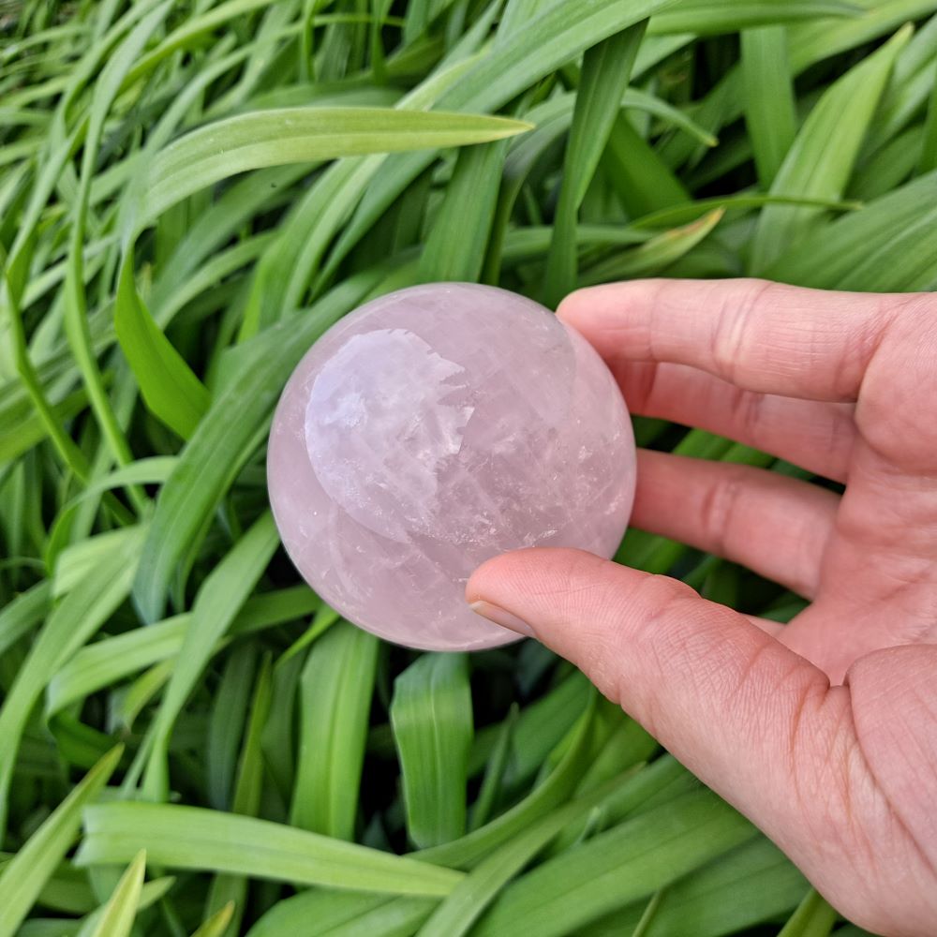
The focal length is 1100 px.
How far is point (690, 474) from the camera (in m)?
0.25
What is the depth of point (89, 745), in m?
0.25
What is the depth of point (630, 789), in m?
0.22
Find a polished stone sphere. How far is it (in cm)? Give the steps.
Location: (444, 457)
Edge pixels: (292, 558), (593, 350)
Apparent span = √((593 − 292)² + (558 − 350)²) = 366 px
Real span ≈ 6.7 cm
Depth = focal length × real span ÷ apparent span = 1100 × 6.7 ÷ 366 = 20.1 cm
